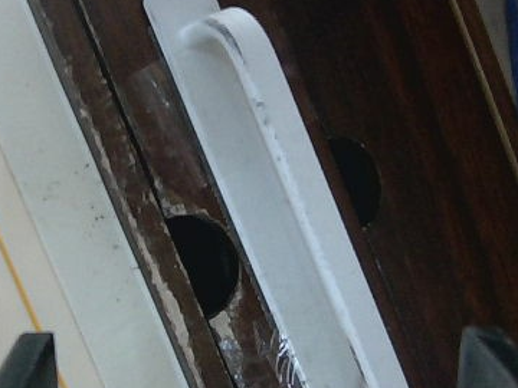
Q: Tell me the along-axis distance from the gripper's tips to the handle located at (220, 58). Use cm. Round it. Return JSON.
A: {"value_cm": 10}
Q: tell me up or down in the wrist image to point at the handle
Return JSON.
A: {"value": "up"}
Q: The handle, left or right of the fingertips, and how much? Use cm. Round it. Return JSON. Count right as positive.
A: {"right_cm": -1}
